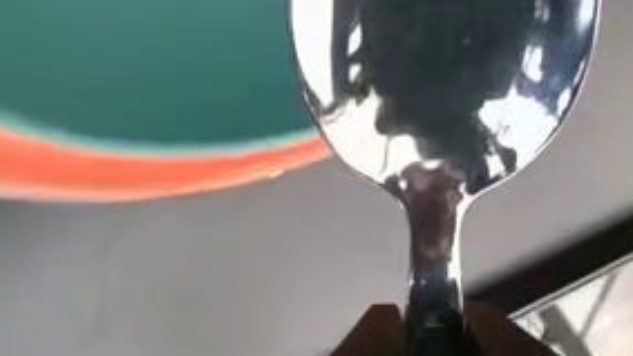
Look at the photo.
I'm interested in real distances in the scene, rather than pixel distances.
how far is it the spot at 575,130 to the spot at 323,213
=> about 14.3 centimetres
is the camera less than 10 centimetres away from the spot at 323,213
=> nope
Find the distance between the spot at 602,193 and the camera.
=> about 44.5 centimetres
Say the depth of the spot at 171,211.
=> about 28.1 centimetres
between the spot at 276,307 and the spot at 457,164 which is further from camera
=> the spot at 276,307
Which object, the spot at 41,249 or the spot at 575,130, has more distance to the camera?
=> the spot at 575,130
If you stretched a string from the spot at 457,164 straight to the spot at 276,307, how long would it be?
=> about 29.6 centimetres
